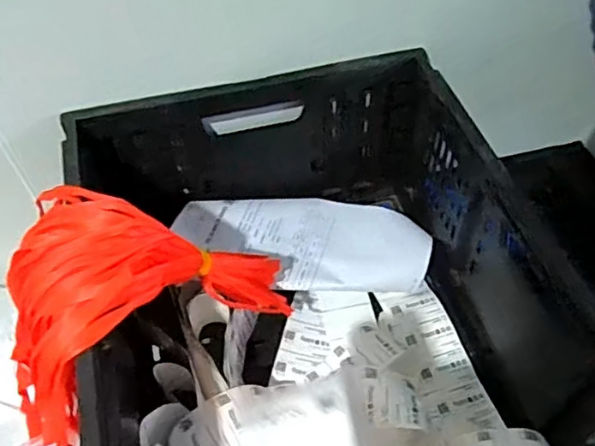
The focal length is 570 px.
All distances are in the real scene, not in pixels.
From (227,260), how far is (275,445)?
0.31m

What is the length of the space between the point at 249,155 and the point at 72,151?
213 millimetres

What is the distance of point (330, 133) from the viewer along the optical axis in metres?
0.70

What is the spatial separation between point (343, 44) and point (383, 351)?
1.111 ft

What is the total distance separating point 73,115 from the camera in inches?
23.34

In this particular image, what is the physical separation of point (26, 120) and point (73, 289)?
21.6cm

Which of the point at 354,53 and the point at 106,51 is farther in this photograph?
the point at 354,53

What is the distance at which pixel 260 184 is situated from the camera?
724mm

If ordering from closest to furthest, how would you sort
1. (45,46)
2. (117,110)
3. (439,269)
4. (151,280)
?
(151,280) → (45,46) → (117,110) → (439,269)

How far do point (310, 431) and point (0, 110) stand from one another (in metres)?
0.46

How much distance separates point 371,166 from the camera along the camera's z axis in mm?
727

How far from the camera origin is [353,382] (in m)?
0.53

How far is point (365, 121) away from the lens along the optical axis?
27.32 inches

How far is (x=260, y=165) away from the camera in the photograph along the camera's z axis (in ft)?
2.33

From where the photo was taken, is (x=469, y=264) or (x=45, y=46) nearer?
(x=45, y=46)

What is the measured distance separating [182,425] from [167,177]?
291 mm

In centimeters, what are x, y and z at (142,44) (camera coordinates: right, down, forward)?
(-15.7, -17.9, 60.1)

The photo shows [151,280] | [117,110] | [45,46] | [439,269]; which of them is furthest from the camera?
[439,269]

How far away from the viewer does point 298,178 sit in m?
0.73

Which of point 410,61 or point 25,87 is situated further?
point 410,61

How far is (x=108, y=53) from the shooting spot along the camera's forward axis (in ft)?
1.93

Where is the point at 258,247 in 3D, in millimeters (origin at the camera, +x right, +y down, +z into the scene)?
(-46, 31, 680)

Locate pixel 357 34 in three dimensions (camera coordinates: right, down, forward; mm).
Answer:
(66, -204, 648)
